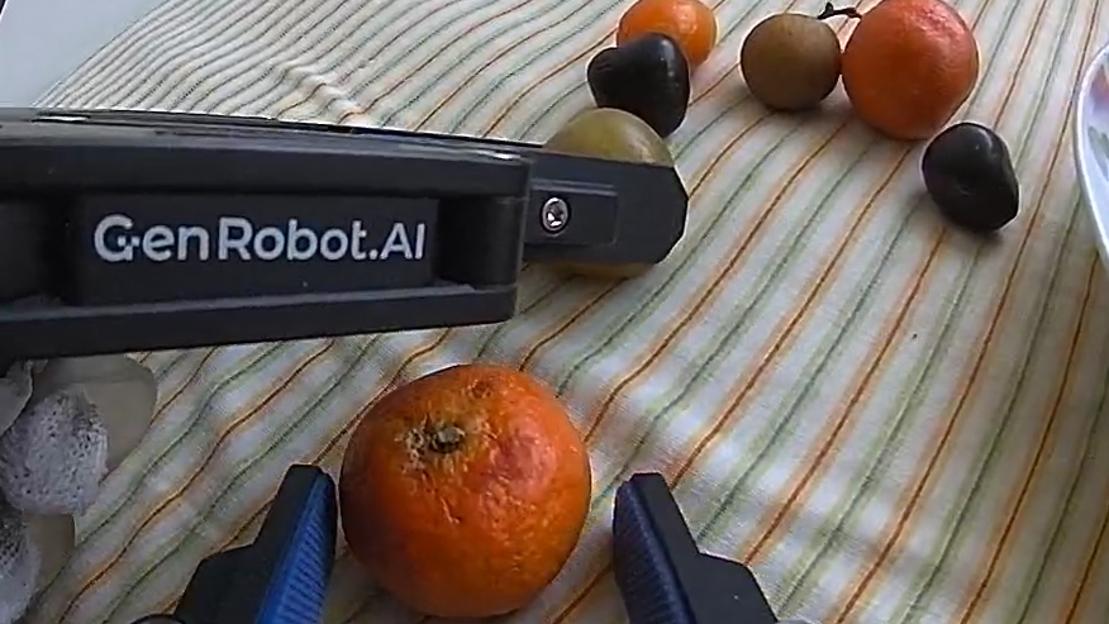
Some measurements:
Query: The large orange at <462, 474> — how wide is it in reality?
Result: 3.7 cm
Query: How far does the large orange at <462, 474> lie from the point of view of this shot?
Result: 10.5 cm
